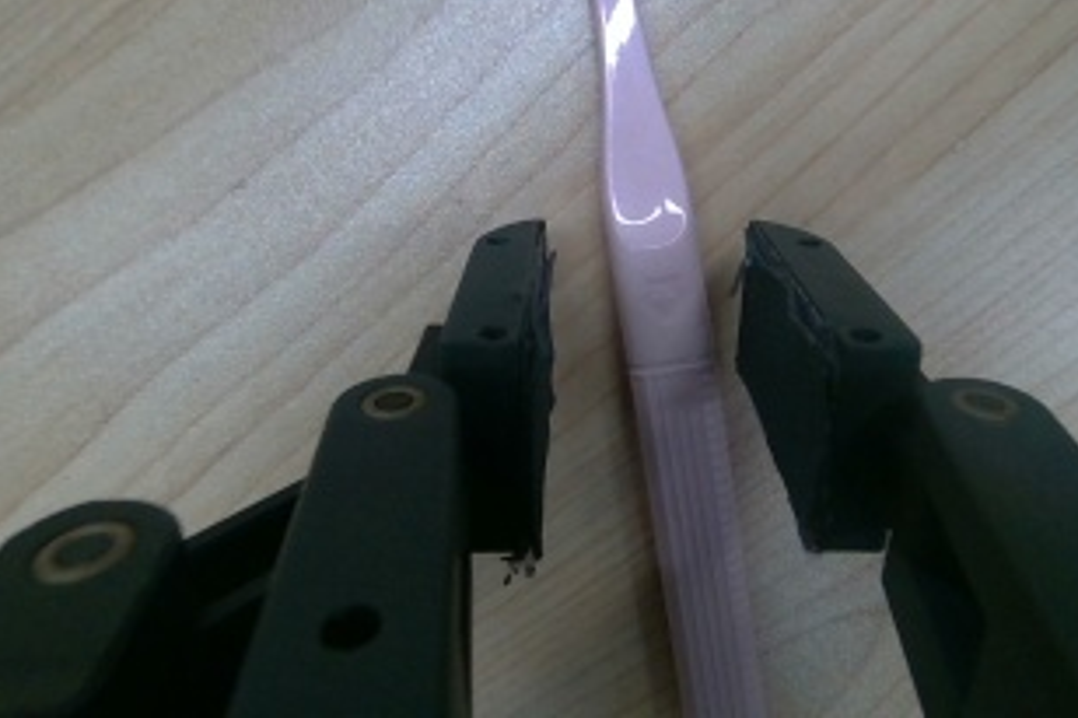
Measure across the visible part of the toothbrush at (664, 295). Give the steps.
Real size ~ 1.3 cm
Endpoints: (617, 303), (704, 290)
Apparent size = sqrt((704 - 617)**2 + (303 - 290)**2) = 88 px
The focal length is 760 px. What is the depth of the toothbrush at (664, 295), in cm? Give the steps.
Depth = focal length * real size / apparent size = 760 * 1.3 / 88 = 11.2 cm
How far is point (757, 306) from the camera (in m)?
0.094
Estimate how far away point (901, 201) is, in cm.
11.5
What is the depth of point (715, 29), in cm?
11.0
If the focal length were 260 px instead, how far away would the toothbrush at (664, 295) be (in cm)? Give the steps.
Depth = focal length * real size / apparent size = 260 * 1.3 / 88 = 3.8 cm
